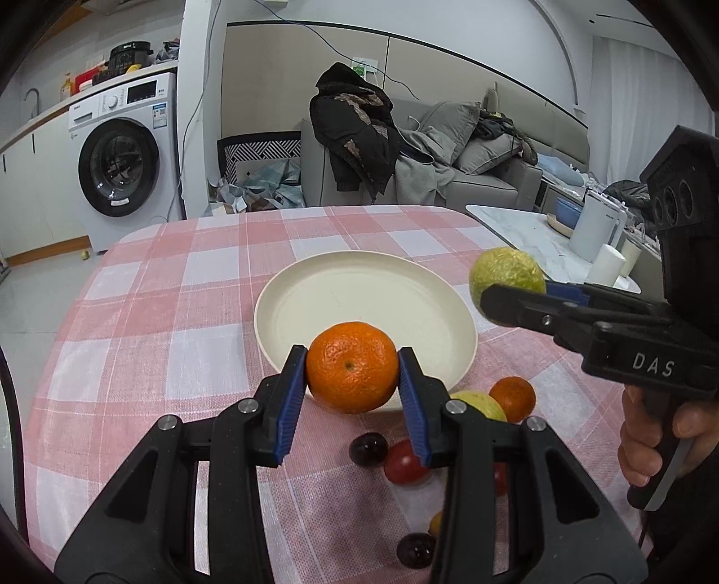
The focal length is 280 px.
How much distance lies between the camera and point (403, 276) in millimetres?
344

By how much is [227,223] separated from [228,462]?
18.62 inches

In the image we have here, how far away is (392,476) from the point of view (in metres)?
0.149

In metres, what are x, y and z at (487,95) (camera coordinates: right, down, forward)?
(1.416, -1.928, 2.108)

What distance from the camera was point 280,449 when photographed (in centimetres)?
6.7

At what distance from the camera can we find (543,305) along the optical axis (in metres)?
0.117

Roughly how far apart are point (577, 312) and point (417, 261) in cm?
30.3

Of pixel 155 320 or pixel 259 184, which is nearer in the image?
pixel 155 320

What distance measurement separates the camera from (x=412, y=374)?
99mm

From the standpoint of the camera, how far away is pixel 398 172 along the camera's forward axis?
133.4 cm

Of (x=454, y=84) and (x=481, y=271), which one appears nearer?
(x=481, y=271)

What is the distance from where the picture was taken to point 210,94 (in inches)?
44.05

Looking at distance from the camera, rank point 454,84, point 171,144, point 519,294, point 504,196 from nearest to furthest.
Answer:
1. point 519,294
2. point 171,144
3. point 504,196
4. point 454,84

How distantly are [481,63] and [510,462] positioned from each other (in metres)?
3.100

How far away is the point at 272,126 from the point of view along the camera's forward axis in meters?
1.774

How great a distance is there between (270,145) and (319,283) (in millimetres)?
1878

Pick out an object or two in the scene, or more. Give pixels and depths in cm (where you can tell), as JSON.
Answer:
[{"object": "washing machine", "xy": [126, 162]}, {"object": "orange mandarin", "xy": [352, 364], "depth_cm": 11.0}, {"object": "pink checked cloth", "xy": [180, 315], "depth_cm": 26.5}, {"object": "cream plate", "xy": [360, 288], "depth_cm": 32.6}]

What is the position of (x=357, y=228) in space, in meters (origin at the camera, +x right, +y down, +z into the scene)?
(0.011, -0.092, 0.468)
